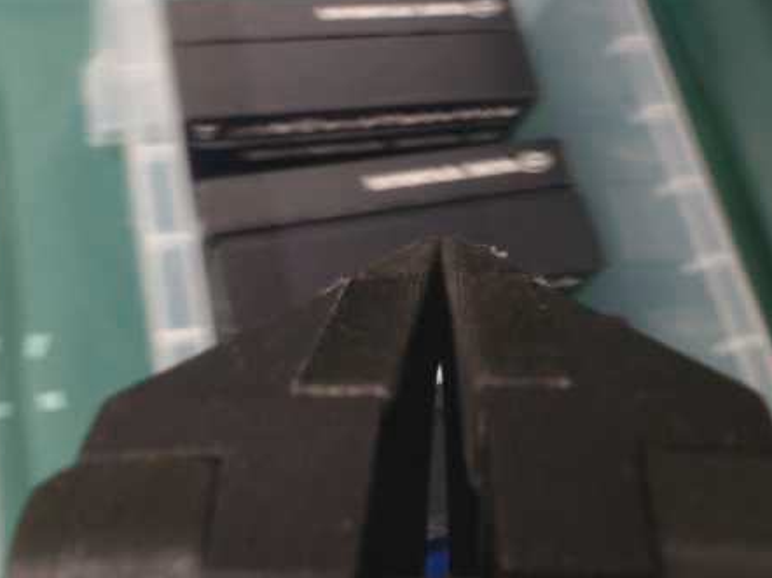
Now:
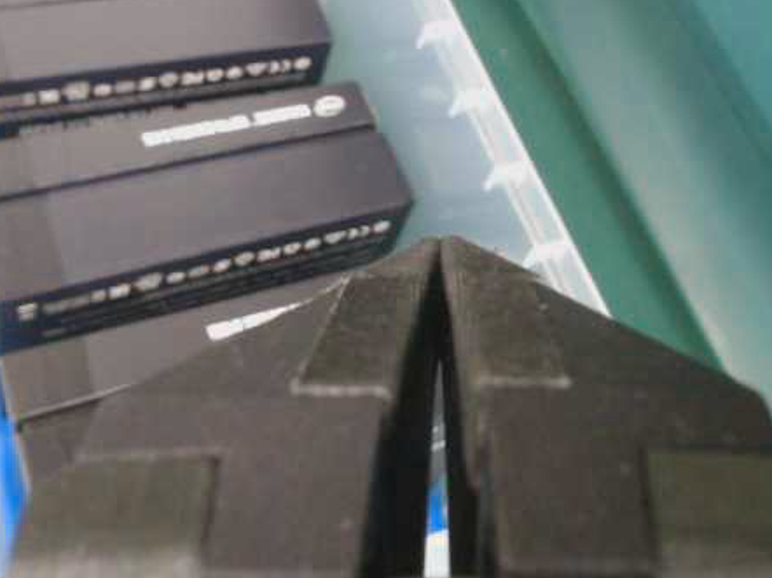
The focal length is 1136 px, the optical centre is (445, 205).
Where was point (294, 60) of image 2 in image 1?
[499, 111]
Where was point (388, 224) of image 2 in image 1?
[574, 282]
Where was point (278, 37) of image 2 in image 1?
[489, 88]
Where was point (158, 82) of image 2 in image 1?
[377, 123]
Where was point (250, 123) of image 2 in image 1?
[464, 174]
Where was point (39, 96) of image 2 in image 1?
[273, 128]
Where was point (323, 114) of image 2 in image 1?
[530, 170]
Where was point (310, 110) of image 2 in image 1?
[518, 166]
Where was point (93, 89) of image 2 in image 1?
[321, 125]
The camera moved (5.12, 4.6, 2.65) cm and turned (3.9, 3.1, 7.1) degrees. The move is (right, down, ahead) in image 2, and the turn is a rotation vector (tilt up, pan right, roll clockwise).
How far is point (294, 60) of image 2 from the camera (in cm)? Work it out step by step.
Match in image 1: (499, 111)
Lens distortion: small
Corrected for the turn = (499, 111) rotated by (-3.9, -3.1, -7.1) degrees = (430, 186)
Disparity in x = 430 − 294 = 136 px
Pixels from centre = 430 − 445 = -15 px
Depth = (focal length × move right − pixels from centre × move ahead) / disparity = (1136 × 5.12 − (-15) × 2.65) / 136 = (5816.32 − (-39.75)) / 136 = 5856.07 / 136 = 43.1 cm
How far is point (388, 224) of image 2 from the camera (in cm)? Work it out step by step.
Match in image 1: (574, 282)
Lens distortion: small
Corrected for the turn = (574, 282) rotated by (-3.9, -3.1, -7.1) degrees = (526, 347)
Disparity in x = 526 − 388 = 138 px
Pixels from centre = 526 − 445 = 81 px
Depth = (focal length × move right − pixels from centre × move ahead) / disparity = (1136 × 5.12 − 81 × 2.65) / 138 = (5816.32 − 214.65) / 138 = 5601.67 / 138 = 40.6 cm
